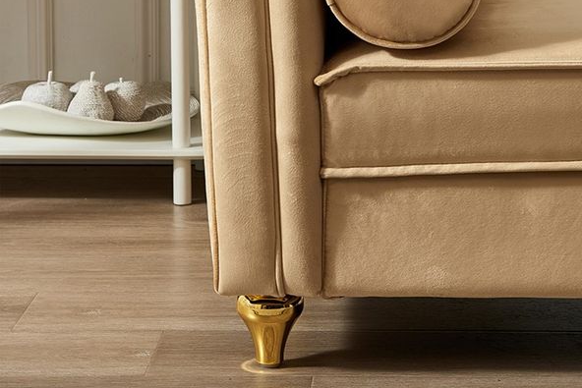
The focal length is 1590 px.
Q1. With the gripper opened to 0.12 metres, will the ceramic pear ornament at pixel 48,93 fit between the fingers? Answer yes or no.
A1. yes

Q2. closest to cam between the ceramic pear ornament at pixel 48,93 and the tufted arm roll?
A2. the tufted arm roll

